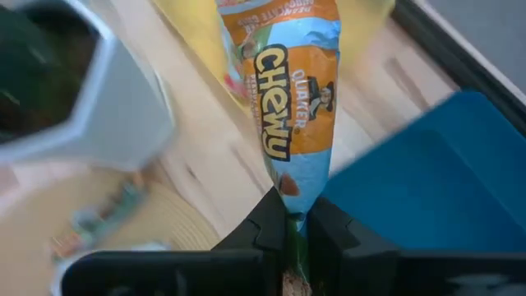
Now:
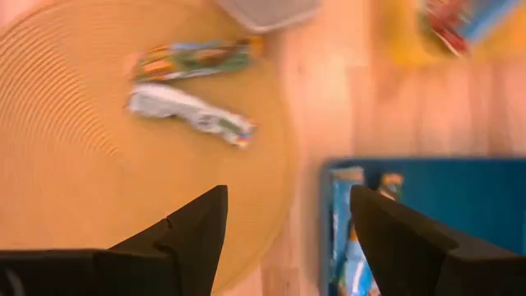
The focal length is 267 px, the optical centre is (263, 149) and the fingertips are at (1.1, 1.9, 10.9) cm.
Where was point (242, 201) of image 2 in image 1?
out of view
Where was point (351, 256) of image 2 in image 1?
out of view
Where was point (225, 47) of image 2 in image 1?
[113, 195]
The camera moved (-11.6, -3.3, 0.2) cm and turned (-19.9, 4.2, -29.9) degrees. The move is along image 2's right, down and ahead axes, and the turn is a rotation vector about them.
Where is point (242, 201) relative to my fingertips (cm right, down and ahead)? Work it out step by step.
In image 1: out of view, so can't triangulate
Estimated depth ≈ 28.9 cm
Right of the camera = (x − centre x) × depth / focal length = (242 − 263) × 28.9 / 267 = -2.3 cm
Down from the camera = (y − centre y) × depth / focal length = (201 − 149) × 28.9 / 267 = 5.6 cm
From the fingertips = (right, down, depth) − fingertips = (-2.3, 5.6, 28.9) − (1.1, 1.9, 10.9) = (-3.4, 3.7, 18.0) cm
Would closing now pinch that exact spot? no
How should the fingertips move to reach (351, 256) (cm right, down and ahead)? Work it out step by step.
In image 1: out of view, so can't triangulate
Estimated depth ≈ 26.1 cm
Right of the camera = (x − centre x) × depth / focal length = (351 − 263) × 26.1 / 267 = 8.6 cm
Down from the camera = (y − centre y) × depth / focal length = (256 − 149) × 26.1 / 267 = 10.5 cm
From the fingertips = (right, down, depth) − fingertips = (8.6, 10.5, 26.1) − (1.1, 1.9, 10.9) = (7.5, 8.6, 15.2) cm
Would closing now pinch that exact spot? no
